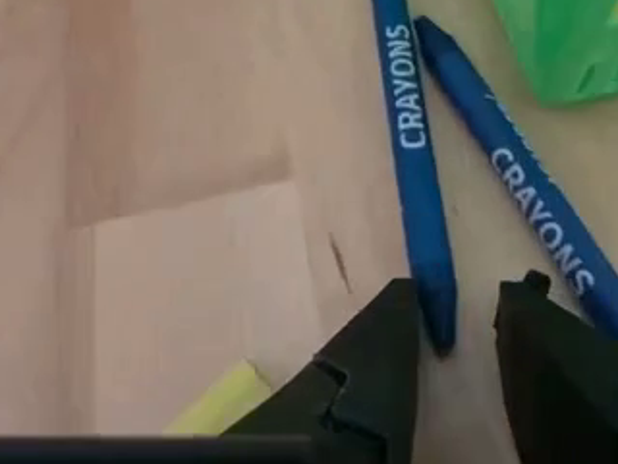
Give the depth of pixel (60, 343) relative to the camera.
4.8 inches
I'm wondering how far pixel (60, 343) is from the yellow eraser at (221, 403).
1.3 inches
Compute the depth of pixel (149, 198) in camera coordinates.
5.2 inches
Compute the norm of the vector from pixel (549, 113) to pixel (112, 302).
3.7 inches
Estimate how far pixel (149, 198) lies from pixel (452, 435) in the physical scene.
2.9 inches
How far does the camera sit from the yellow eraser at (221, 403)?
4.3 inches
